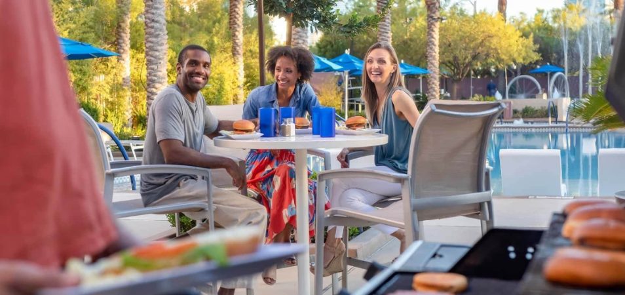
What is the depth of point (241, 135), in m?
4.004
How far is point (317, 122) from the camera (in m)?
4.191
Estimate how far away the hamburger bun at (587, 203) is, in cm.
142.9
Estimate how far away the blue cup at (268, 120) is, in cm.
423.4
